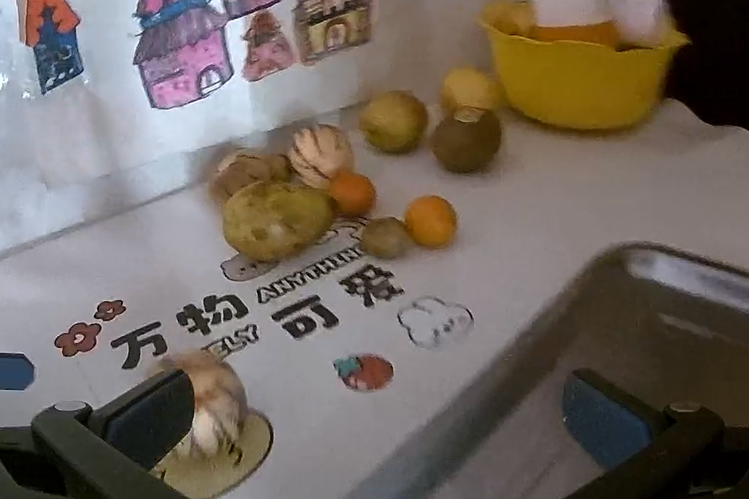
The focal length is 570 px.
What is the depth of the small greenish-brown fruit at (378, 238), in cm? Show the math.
Real size ≈ 3.2 cm
Opposite edges: (360, 238), (410, 238)
Size in pixels = 410 − 360 = 50 px
Distance = focal length × real size ÷ size in pixels = 570 × 3.2 ÷ 50 = 36.5 cm
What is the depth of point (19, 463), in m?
0.07
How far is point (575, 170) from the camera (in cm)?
45.8
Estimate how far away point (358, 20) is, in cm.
49.5
